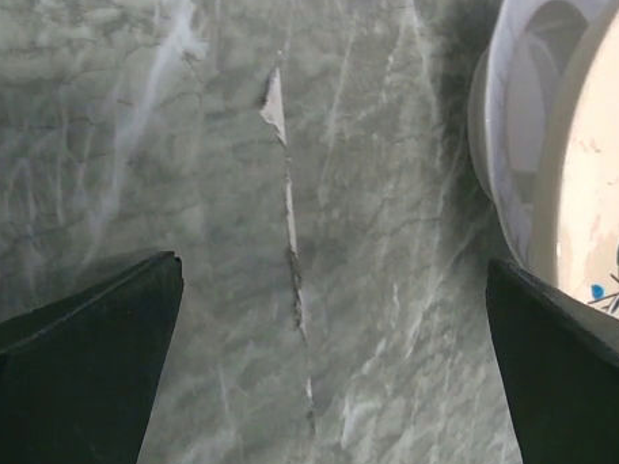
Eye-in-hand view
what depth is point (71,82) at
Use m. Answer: ~0.141 m
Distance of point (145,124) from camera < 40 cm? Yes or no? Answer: Yes
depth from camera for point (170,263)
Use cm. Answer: ~14.4 cm
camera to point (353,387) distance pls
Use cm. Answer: ~22.2 cm
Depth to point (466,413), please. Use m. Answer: ~0.283 m
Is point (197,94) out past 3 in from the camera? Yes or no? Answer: Yes
